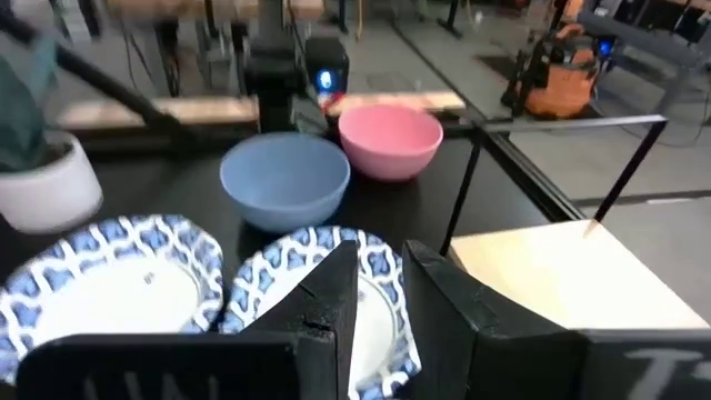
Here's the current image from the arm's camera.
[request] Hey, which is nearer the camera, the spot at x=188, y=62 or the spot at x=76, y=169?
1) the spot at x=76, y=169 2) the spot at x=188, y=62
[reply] 1)
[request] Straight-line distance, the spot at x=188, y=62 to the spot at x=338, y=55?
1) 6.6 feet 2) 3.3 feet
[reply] 2)
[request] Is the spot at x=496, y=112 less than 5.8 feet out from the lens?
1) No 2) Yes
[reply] 1)
